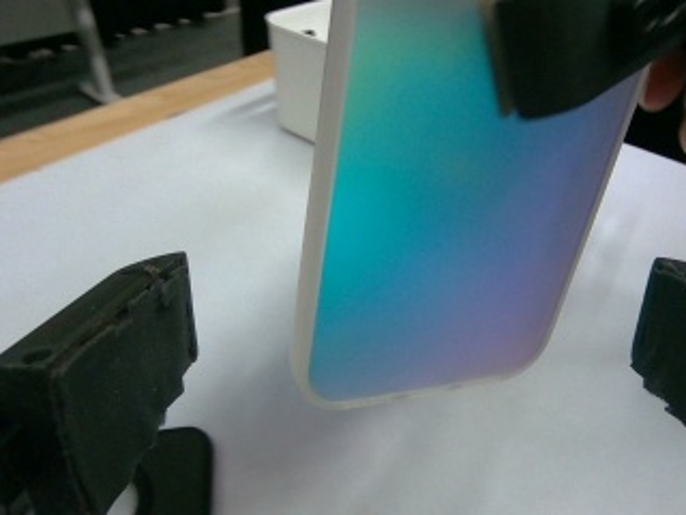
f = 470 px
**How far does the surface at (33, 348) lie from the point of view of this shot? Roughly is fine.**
7 cm

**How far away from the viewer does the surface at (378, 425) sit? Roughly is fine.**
23 cm

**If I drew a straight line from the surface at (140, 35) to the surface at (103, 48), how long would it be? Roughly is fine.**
21 cm

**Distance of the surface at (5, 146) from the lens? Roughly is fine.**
42 cm

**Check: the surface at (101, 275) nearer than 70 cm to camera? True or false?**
true

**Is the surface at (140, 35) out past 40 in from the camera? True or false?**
true

